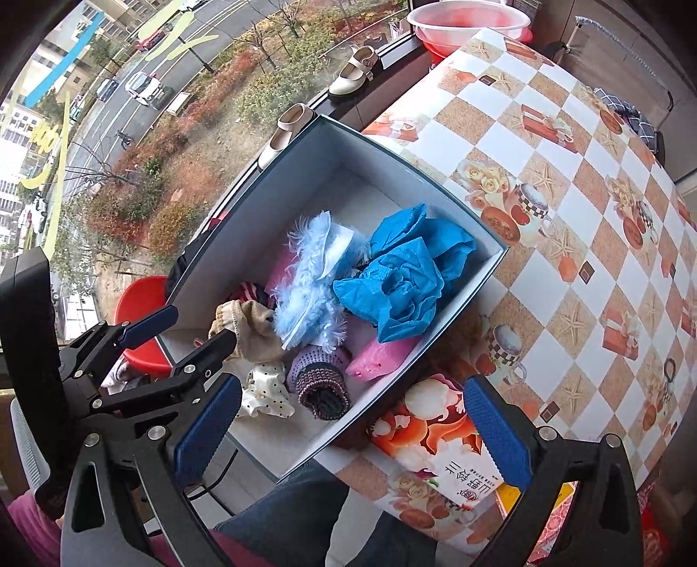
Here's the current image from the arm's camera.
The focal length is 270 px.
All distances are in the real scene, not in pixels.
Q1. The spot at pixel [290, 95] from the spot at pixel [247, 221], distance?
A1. Roughly 188.4 centimeters

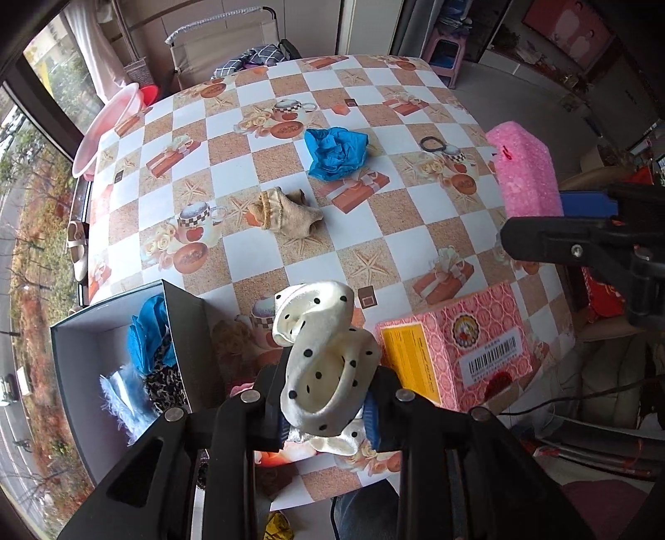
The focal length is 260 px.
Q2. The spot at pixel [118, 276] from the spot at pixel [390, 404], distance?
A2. Roughly 38.7 centimeters

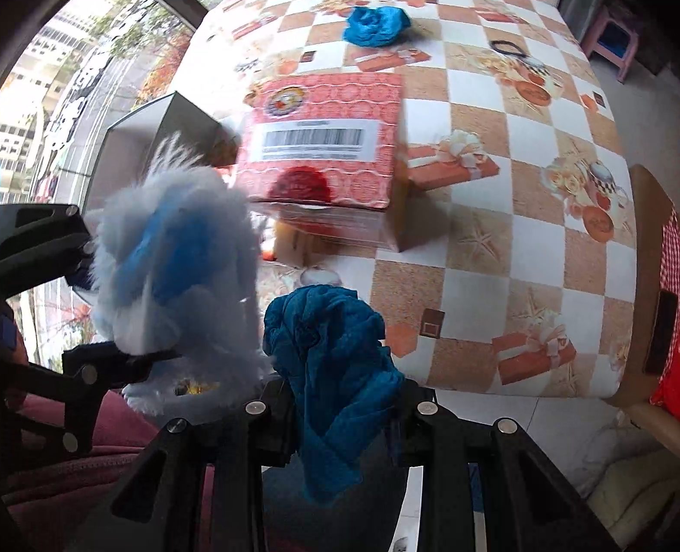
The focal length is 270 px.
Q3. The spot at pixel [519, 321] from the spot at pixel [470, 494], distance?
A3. Roughly 21.7 centimeters

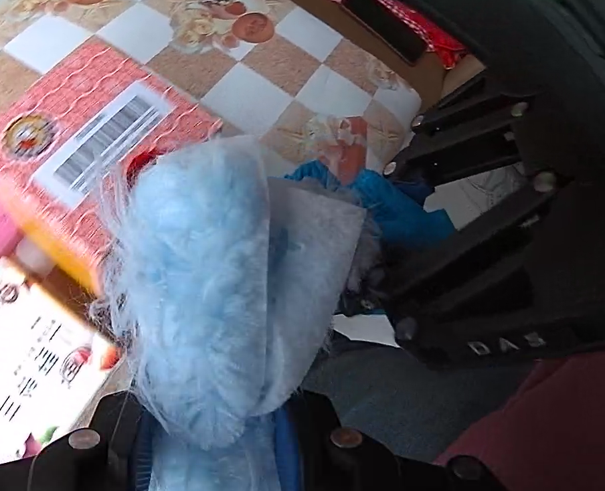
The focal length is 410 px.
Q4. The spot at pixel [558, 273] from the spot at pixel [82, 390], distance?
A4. Roughly 21.3 centimeters

